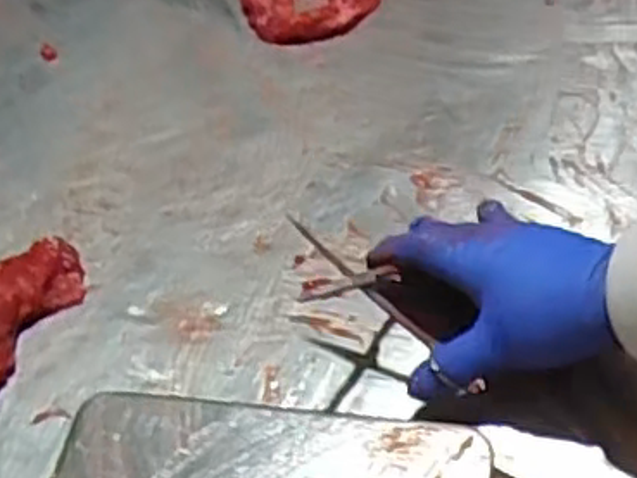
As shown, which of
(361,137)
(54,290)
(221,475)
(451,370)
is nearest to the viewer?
(221,475)

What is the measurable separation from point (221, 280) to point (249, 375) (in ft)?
0.239

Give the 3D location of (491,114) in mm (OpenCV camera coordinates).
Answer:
(120, -87, 726)

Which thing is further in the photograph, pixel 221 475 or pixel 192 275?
pixel 192 275

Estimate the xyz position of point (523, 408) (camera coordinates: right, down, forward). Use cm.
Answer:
(11.7, 9.7, 58.4)

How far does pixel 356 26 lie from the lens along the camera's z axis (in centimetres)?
79.9

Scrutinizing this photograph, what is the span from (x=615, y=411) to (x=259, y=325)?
0.725ft

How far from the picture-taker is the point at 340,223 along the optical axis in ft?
2.248

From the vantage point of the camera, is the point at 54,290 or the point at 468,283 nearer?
the point at 468,283

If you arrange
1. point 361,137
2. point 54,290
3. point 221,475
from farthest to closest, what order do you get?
point 361,137, point 54,290, point 221,475

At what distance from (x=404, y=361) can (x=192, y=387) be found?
0.420 feet

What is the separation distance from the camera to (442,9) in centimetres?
79.7

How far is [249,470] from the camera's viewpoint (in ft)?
1.464

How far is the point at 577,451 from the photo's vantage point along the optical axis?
0.560m

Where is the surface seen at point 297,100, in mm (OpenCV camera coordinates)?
(-14, -100, 767)

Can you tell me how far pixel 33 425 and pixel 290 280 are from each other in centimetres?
17.6

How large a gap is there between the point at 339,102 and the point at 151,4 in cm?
18.4

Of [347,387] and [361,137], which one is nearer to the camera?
[347,387]

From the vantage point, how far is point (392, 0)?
80.2cm

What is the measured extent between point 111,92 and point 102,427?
14.57 inches

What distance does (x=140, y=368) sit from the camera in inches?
25.00

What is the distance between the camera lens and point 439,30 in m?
0.784

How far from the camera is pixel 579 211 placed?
66.6cm
